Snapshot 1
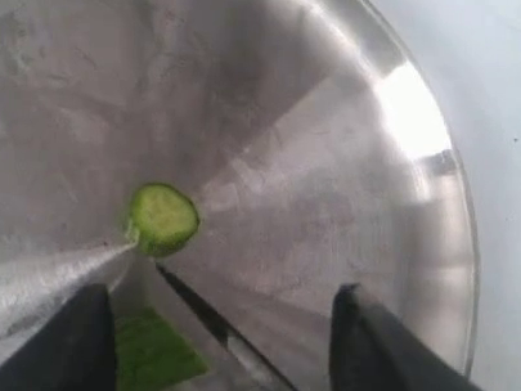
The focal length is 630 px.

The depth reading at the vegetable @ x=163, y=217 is 0.21 m.
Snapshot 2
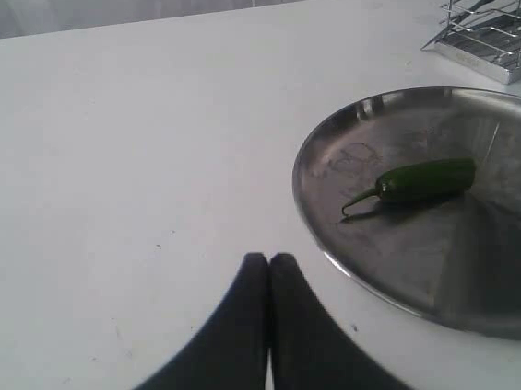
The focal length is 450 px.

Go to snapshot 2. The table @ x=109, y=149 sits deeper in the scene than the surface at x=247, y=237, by 0.10 m.
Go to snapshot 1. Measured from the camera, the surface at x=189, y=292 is 0.22 m away.
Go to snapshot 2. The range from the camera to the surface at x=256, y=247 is 0.32 m.
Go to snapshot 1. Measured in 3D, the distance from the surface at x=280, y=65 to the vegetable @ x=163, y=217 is 0.08 m.
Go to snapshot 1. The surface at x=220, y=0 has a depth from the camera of 0.24 m.
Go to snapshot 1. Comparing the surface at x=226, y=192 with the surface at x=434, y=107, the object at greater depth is the surface at x=434, y=107.
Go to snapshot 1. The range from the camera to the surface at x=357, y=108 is 0.26 m.
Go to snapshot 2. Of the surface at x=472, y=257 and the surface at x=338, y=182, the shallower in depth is the surface at x=472, y=257.
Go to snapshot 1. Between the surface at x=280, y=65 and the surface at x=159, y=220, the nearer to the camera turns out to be the surface at x=159, y=220.
